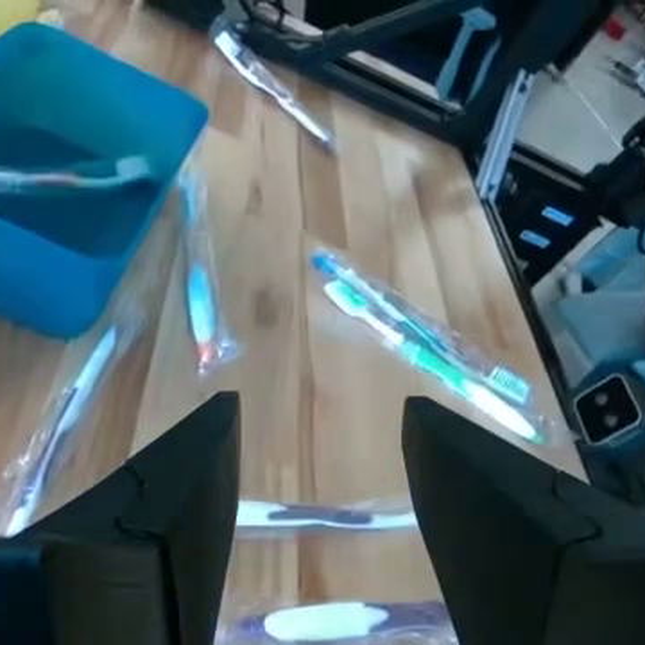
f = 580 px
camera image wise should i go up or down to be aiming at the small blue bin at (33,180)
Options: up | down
up
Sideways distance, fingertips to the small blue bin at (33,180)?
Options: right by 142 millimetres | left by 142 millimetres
left by 142 millimetres
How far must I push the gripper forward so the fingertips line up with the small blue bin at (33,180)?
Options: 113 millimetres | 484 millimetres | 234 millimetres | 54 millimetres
234 millimetres
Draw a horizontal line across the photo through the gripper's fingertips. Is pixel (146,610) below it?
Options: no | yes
yes
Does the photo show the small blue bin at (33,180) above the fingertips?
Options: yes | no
yes
